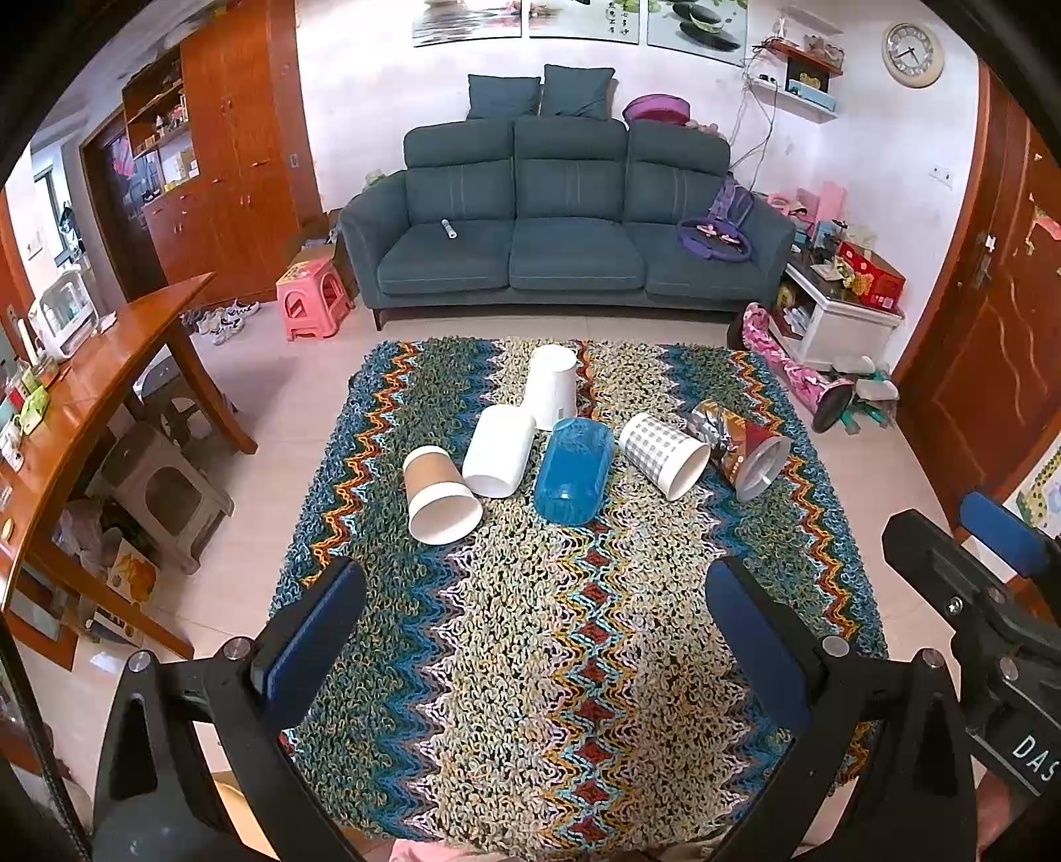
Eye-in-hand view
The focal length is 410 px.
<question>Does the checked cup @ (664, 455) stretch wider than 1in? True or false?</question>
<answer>true</answer>
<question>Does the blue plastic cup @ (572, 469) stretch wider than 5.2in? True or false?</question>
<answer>false</answer>
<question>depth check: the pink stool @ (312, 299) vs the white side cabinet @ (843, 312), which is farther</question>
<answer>the pink stool</answer>
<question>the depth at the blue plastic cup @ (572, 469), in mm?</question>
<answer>397mm</answer>
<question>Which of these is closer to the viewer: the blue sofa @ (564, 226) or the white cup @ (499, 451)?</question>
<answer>the white cup</answer>
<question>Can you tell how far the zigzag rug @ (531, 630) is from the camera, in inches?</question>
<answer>13.2in</answer>
